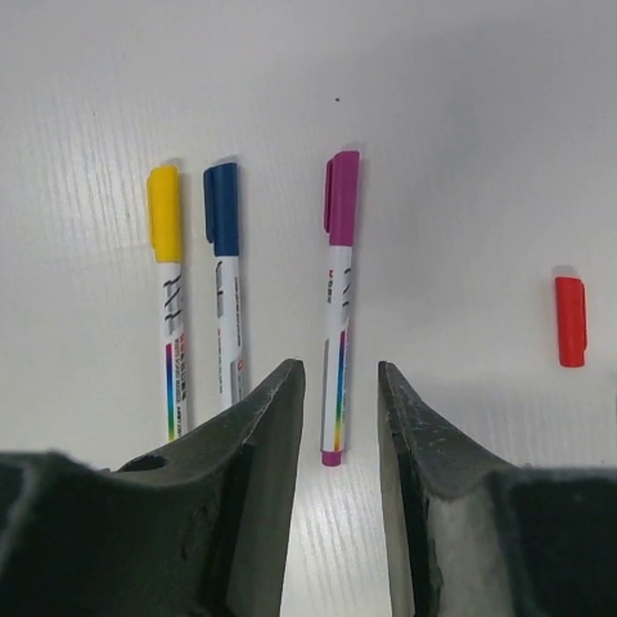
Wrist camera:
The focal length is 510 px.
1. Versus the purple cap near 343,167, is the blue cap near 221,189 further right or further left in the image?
left
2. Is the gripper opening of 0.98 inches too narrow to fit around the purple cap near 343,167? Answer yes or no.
No.
